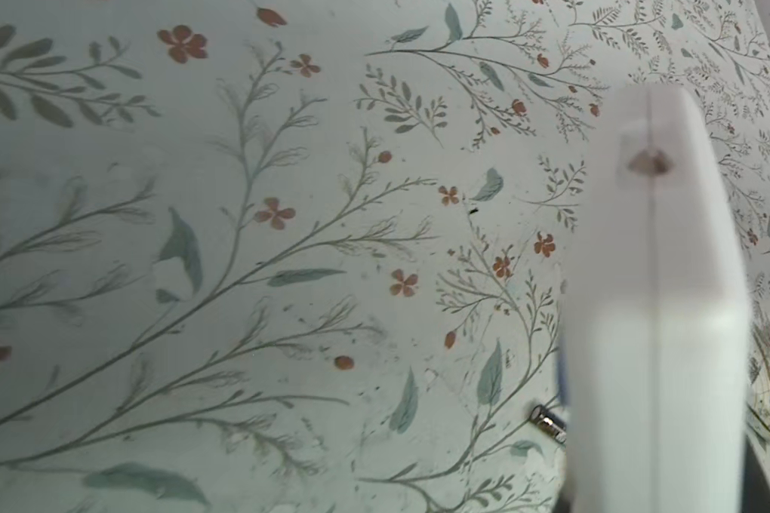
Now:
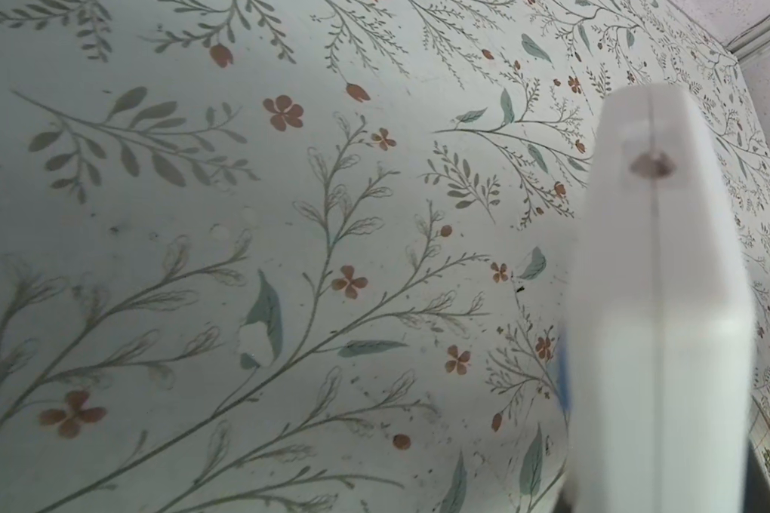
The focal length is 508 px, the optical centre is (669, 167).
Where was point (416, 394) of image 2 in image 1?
[357, 317]
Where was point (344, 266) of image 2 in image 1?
[268, 198]
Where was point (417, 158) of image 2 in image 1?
[346, 83]
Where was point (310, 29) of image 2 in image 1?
out of view
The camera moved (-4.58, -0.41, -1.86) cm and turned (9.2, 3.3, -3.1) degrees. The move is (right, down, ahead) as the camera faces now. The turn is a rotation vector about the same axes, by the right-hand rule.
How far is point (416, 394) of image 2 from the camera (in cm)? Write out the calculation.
Same point in image 1: (357, 317)
Lens distortion: small, but non-square pixels can throw off triangulation
Estimated depth ≈ 23.2 cm
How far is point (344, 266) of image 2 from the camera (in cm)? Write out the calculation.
Same point in image 1: (268, 198)
Lens distortion: small
Without the rotation = (268, 198) rotated by (-9.2, -3.3, 3.1) degrees = (206, 261)
Parallax in x = 206 − 344 = -138 px
Pixels from centre = 206 − 669 = -463 px
Depth = (focal length × move right − pixels from centre × move ahead) / parallax = (508 × (-4.58) − (-463) × (-1.86)) / (-138) = (-2326.64 − 861.18) / (-138) = -3187.82 / (-138) = 23.1 cm
